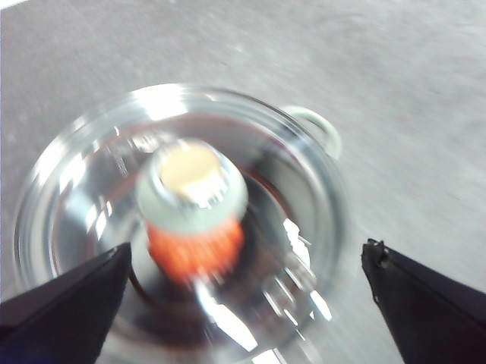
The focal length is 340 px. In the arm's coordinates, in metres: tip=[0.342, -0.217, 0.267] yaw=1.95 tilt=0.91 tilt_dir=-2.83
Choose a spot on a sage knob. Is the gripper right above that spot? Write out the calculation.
Sage knob: pixel (191, 186)
Going straight down, the gripper lands at: (229, 340)
Gap right in the image ≈ -0.030 m
Gap up in the image ≈ 0.063 m
Image right, in the arm's axes = (cos(yaw), sin(yaw)) = (cos(1.95), sin(1.95)) = (-0.370, 0.929)
Image up, in the arm's axes = (-sin(yaw), cos(yaw)) = (-0.929, -0.370)
Move = gap right × image right + gap up × image up = -0.030 × (-0.370, 0.929) + 0.063 × (-0.929, -0.370) = (-0.047, -0.051) m
New position = tip + move = (0.342, -0.217) + (-0.047, -0.051) = (0.295, -0.268) m
Length of the move = √((-0.047)² + (-0.051)²) = 0.069 m
Lined up (within 0.02 m)? 0.069 ≥ 0.02, so no
